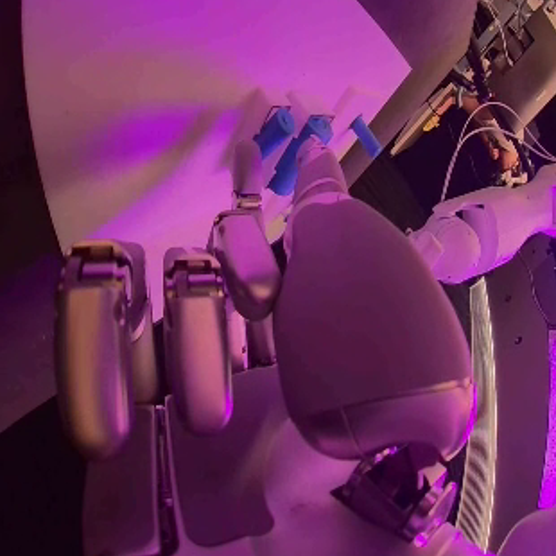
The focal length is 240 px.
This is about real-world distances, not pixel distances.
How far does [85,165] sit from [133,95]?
0.107 feet

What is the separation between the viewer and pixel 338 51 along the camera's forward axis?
128 mm

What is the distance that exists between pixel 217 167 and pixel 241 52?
0.073 metres

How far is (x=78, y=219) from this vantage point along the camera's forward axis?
0.315ft

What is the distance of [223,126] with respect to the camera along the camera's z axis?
123 mm

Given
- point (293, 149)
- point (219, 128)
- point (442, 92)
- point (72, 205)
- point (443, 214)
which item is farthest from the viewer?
point (442, 92)

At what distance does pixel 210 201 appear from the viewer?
0.185 metres

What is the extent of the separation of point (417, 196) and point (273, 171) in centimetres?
282.1

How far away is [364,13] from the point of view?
110 mm

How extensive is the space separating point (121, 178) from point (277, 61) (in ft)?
0.310

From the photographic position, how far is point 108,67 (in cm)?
5.5

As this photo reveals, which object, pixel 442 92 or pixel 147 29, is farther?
pixel 442 92

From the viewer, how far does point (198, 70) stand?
3.24 inches

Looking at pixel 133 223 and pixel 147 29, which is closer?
pixel 147 29

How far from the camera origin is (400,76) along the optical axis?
0.242m

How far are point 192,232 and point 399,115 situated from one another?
0.467 meters

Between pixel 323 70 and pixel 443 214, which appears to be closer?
pixel 323 70

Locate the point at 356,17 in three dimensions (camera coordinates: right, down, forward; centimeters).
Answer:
(4.9, -13.0, 10.9)

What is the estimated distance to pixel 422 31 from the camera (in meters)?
0.178

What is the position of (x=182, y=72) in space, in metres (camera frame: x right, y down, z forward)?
(-0.040, -0.065, 0.078)

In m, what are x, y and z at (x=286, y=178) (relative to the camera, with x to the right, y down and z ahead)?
(0.006, -0.061, 0.178)

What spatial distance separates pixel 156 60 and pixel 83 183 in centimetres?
5.5

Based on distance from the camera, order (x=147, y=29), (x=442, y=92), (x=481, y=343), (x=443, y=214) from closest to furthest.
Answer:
(x=147, y=29), (x=443, y=214), (x=442, y=92), (x=481, y=343)
